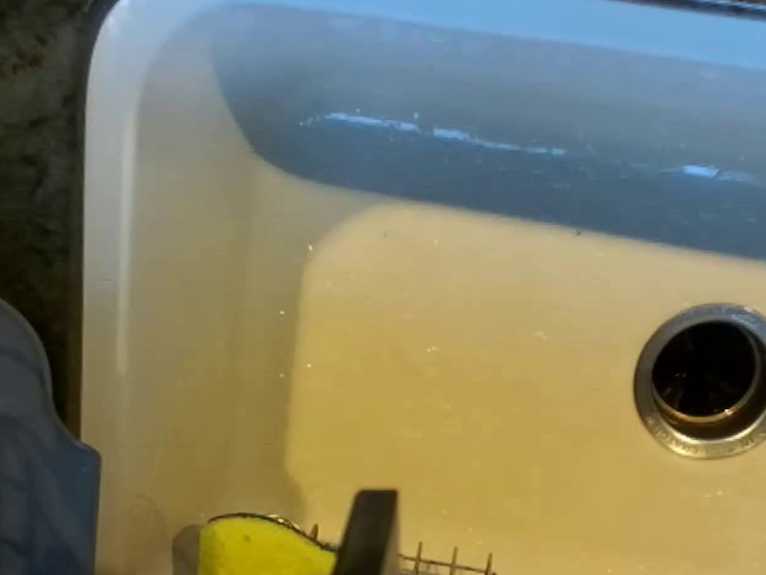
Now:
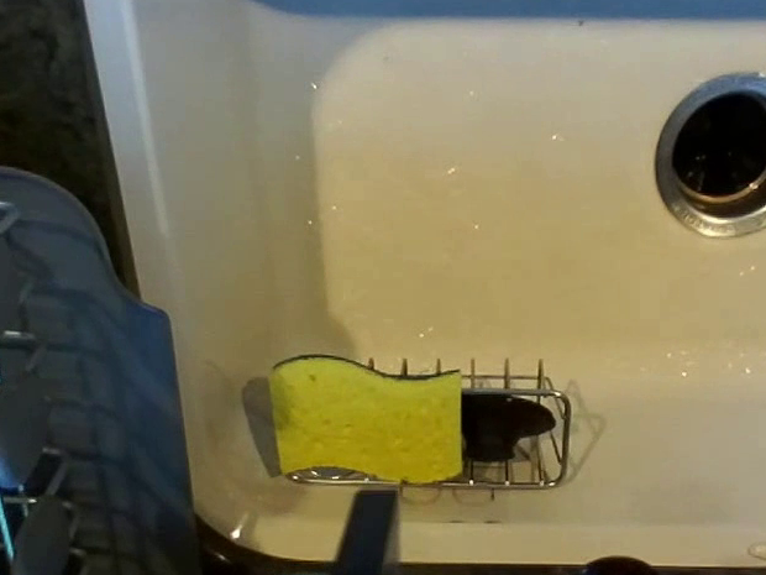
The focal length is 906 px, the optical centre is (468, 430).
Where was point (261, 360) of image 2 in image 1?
[200, 509]
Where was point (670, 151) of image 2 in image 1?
[651, 365]
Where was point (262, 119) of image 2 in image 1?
[252, 271]
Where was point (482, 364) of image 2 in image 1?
[430, 549]
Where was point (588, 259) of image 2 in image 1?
[556, 457]
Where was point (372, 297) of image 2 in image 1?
[332, 460]
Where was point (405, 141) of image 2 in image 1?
[391, 314]
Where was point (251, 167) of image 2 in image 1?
[232, 315]
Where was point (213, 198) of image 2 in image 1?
[183, 340]
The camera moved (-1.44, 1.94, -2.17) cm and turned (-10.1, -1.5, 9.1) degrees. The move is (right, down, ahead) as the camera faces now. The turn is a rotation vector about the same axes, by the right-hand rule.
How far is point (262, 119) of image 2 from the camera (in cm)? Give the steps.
Match in image 1: (252, 271)
Lens distortion: small
With the camera's turn undone = (252, 271) rotated by (10.1, 1.5, -9.1) degrees = (232, 138)
Parallax in x = 232 - 262 = -30 px
Pixels from centre = 232 - 468 = -236 px
Depth = (focal length * move right - pixels from centre * move ahead) / parallax = (906 * (-1.44) - (-236) * (-2.17)) / (-30) = (-1304.64 - 512.12) / (-30) = -1816.76 / (-30) = 60.6 cm
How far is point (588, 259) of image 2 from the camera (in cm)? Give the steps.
Match in image 1: (556, 457)
Lens distortion: small
With the camera's turn undone = (556, 457) rotated by (10.1, 1.5, -9.1) degrees = (572, 280)
Parallax in y = 280 - 259 = 21 px
Pixels from centre = 280 - 430 = -150 px
Depth = (focal length * move down - pixels from centre * move ahead) / parallax = (906 * 1.94 - (-150) * (-2.17)) / 21 = (1757.64 - 325.5) / 21 = 1432.14 / 21 = 68.2 cm
